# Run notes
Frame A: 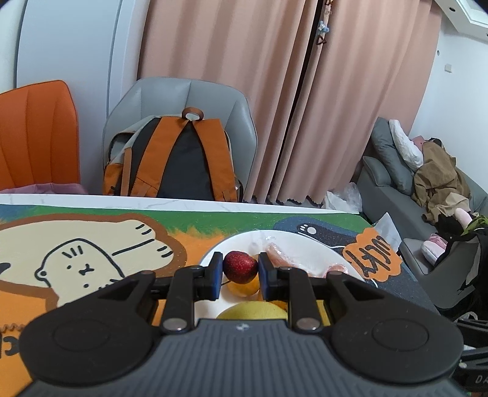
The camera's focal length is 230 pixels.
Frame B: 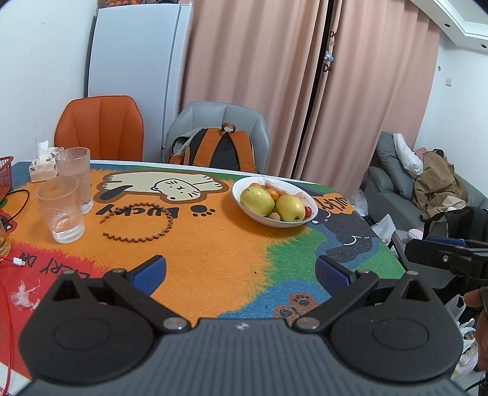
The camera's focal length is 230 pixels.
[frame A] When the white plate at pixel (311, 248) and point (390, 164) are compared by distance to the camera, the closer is the white plate at pixel (311, 248).
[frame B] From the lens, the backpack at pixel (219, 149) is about 92.8 centimeters away.
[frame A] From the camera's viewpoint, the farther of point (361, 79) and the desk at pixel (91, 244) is point (361, 79).
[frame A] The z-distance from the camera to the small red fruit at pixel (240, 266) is 13.5 centimeters.
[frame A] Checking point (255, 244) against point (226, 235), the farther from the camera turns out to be point (226, 235).
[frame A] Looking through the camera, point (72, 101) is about 58.8 centimeters away.
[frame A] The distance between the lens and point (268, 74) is 125.3 centimeters.
